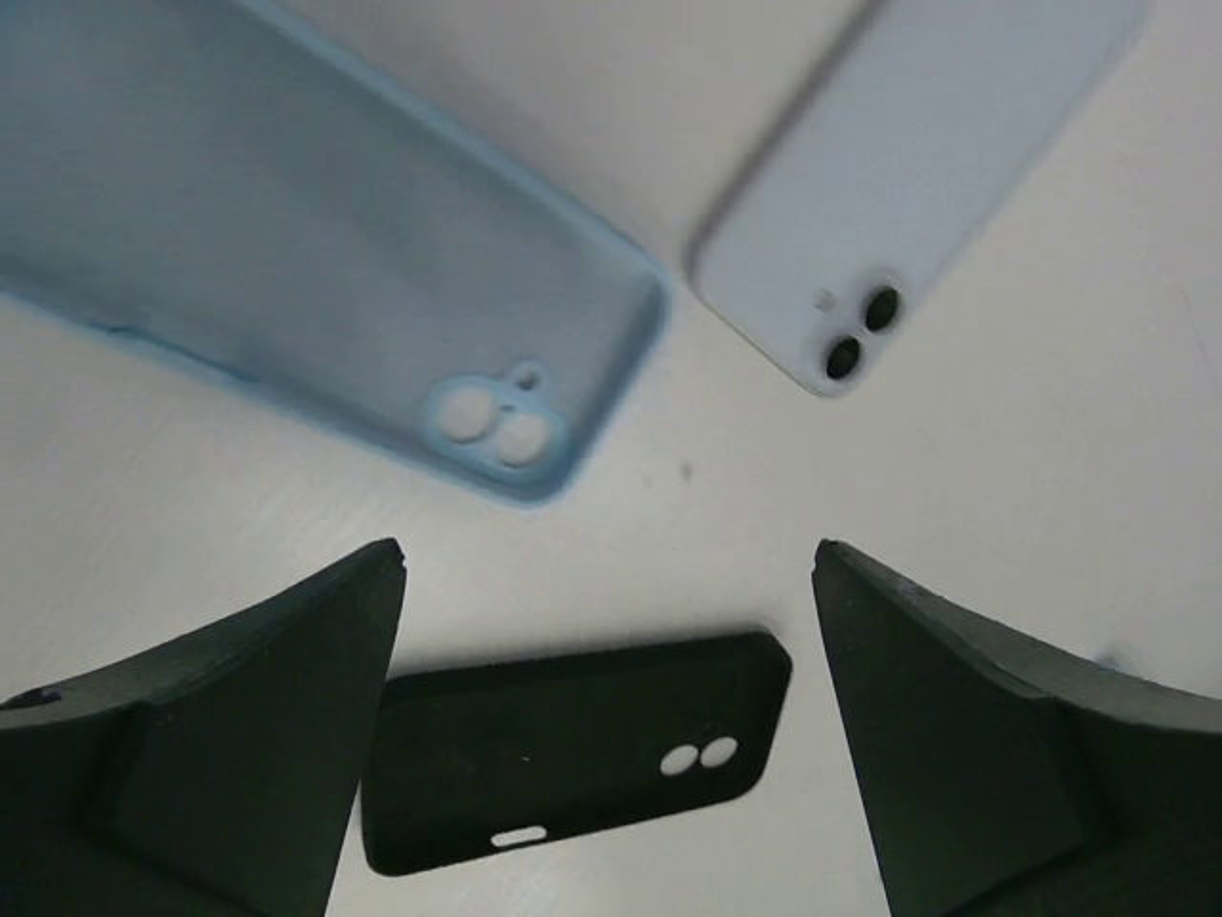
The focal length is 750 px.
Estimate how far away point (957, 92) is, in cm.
20.0
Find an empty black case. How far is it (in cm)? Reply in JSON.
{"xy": [573, 755], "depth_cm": 26.3}
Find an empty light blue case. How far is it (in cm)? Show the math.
Position in the image: (325, 230)
Opposite edges: (242, 381), (367, 75)
Size in pixels = sqrt((367 - 242)^2 + (381 - 75)^2) = 331 px
Actual size: about 7.2 cm
Distance from the camera = focal length * actual size / size in pixels = 750 * 7.2 / 331 = 16.3 cm
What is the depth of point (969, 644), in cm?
9.1
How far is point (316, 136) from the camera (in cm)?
15.6
